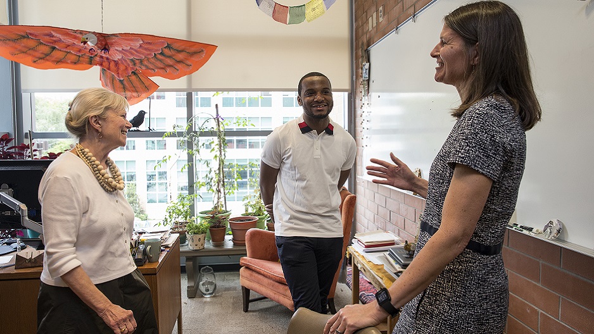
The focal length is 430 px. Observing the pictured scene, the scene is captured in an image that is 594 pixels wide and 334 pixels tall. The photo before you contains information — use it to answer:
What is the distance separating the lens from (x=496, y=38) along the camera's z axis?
99 cm

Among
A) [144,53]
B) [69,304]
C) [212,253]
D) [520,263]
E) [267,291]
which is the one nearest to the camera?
[69,304]

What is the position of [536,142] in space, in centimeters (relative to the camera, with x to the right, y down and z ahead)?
(99, -10, 179)

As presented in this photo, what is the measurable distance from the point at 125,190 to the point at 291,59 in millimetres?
2151

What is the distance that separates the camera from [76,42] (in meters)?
2.45

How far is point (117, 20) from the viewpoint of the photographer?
161 inches

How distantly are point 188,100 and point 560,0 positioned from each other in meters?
3.54

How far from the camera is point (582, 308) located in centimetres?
154

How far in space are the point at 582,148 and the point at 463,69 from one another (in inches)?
30.5

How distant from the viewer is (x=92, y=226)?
1.56 meters

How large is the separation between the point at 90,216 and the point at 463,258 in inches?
49.5

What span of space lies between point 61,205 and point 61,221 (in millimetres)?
55

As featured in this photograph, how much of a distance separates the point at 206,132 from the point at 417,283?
373 cm

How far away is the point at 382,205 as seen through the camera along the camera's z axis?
3.56m

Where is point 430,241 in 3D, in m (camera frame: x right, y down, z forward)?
(0.31, 0.17, 1.00)

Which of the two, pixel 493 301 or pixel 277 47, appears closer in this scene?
pixel 493 301

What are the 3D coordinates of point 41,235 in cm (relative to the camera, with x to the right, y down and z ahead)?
(-135, 36, 228)

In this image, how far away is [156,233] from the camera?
2.82 meters

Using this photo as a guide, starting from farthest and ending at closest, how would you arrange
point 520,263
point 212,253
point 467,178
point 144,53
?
point 212,253
point 144,53
point 520,263
point 467,178

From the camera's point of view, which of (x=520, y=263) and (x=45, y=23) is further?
(x=45, y=23)

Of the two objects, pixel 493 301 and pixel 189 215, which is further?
pixel 189 215

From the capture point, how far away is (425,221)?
1108mm

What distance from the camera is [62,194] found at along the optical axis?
1486 millimetres
